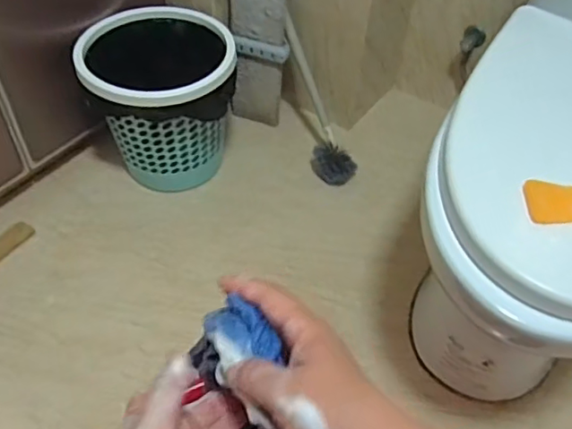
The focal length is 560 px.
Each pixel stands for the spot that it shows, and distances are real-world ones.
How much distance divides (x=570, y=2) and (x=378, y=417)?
82.0cm

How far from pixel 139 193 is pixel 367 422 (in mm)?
884

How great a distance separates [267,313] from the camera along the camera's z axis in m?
0.382

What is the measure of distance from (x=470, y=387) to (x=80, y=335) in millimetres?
609

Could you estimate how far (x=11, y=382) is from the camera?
885 millimetres

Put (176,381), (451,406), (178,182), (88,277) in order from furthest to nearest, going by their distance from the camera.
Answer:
(178,182) → (88,277) → (451,406) → (176,381)

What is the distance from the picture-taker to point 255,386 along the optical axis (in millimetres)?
350

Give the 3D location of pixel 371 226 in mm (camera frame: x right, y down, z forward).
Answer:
(166, 22, 1072)

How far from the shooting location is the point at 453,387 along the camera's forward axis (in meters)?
0.867

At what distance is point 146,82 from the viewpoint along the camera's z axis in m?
1.080

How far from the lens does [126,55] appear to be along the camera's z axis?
1.060 metres

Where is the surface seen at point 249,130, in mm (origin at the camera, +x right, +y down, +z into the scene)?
(-78, -187, 1232)

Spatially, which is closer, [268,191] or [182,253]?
[182,253]

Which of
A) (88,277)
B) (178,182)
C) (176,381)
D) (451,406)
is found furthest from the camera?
(178,182)

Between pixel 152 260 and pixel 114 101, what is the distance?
289mm

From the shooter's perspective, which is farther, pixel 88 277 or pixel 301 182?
pixel 301 182

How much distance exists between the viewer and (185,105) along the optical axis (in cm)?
94.6

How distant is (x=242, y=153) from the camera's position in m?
1.193

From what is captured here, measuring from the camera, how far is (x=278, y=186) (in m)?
1.154

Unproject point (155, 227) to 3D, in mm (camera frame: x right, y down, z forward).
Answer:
(-242, 23, 1079)

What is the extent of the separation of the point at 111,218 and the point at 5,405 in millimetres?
353

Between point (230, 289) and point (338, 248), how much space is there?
66.2 cm
